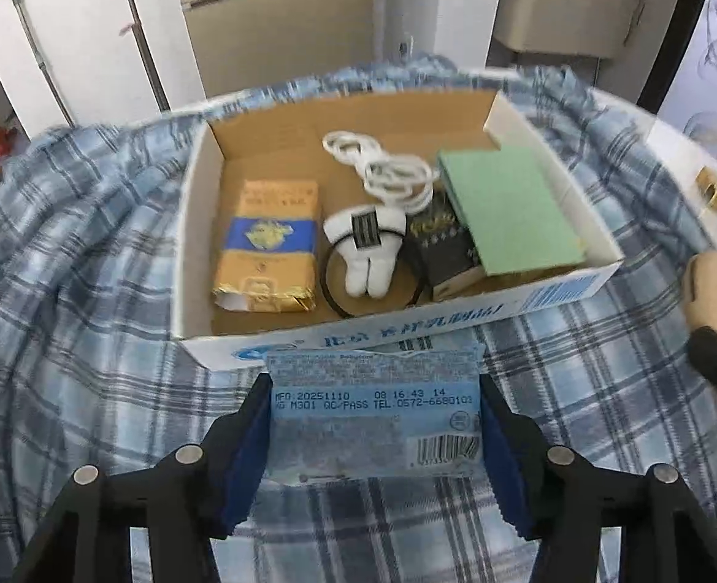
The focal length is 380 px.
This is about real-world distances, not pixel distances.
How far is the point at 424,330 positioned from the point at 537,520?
131 mm

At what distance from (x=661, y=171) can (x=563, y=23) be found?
1.36 meters

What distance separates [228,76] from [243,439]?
43.29 inches

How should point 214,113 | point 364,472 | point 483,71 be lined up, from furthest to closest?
point 483,71
point 214,113
point 364,472

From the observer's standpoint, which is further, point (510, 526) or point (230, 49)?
point (230, 49)

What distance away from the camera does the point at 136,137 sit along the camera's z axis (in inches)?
11.72

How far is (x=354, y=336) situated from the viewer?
0.18 metres

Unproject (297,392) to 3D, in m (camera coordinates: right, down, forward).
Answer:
(-0.018, 0.030, 0.109)

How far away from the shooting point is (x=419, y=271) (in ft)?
0.65

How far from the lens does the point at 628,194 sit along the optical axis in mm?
240

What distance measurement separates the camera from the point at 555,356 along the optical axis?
0.631 feet

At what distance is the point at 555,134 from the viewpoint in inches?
11.05

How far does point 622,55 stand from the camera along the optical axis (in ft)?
4.34

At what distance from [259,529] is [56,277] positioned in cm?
20.7

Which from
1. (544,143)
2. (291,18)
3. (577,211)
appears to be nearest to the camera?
(577,211)

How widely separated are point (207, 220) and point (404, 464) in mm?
192

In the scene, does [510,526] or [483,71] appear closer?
[510,526]

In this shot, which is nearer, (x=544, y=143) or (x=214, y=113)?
(x=544, y=143)

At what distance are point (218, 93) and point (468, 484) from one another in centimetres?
112.7

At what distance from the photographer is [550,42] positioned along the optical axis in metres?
1.12

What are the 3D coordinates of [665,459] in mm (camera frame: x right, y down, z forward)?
(180, 102, 151)

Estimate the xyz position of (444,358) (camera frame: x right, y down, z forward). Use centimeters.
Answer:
(2.6, 2.1, 11.2)

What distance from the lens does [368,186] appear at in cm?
21.7
